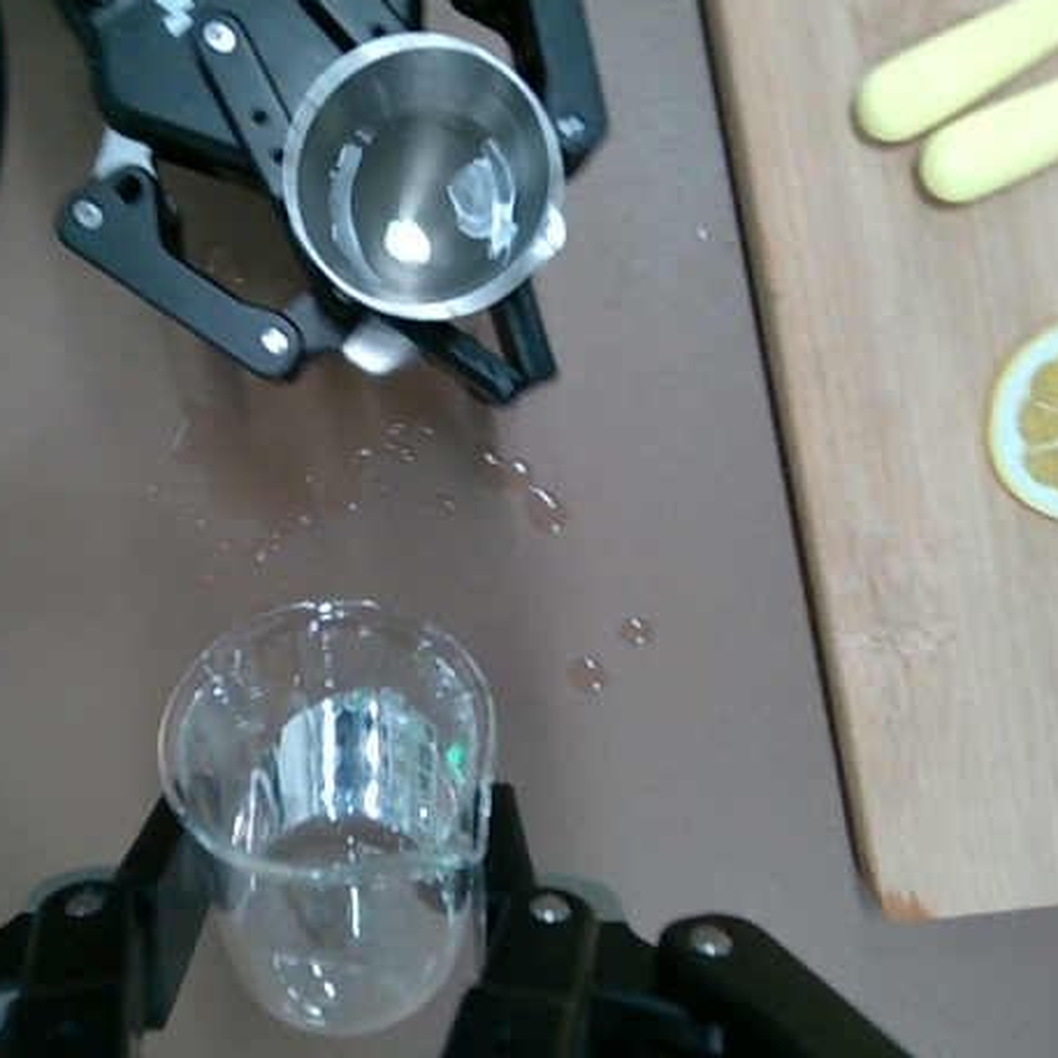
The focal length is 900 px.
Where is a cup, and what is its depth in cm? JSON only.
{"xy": [423, 170], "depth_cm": 16.9}
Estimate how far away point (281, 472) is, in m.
0.314
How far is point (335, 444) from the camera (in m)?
0.310
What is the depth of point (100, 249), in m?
0.178
